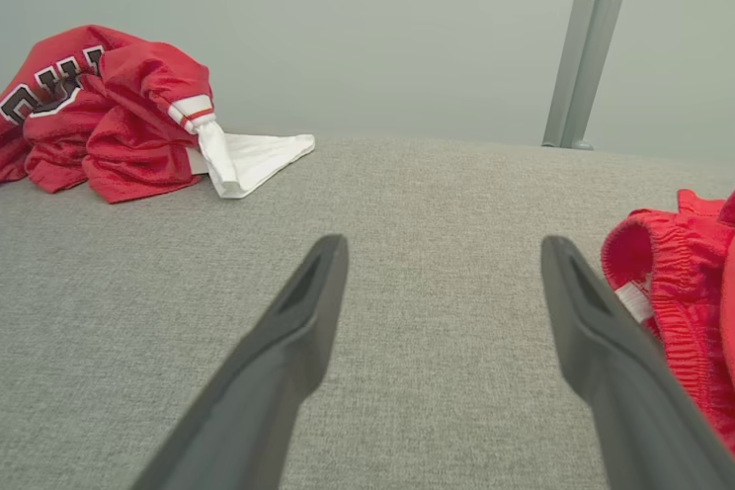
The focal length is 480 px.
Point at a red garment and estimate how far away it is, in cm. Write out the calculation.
Pixel: (76, 127)
Edges: (58, 189), (62, 32)
Span in pixels = sqrt((62 - 58)^2 + (189 - 32)^2) = 157 px
True span ≈ 10.8 cm
Distance = focal length * true span / span in pixels = 480 * 10.8 / 157 = 33.0 cm
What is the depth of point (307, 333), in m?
0.081
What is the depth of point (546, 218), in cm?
33.8
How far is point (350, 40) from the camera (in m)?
0.709
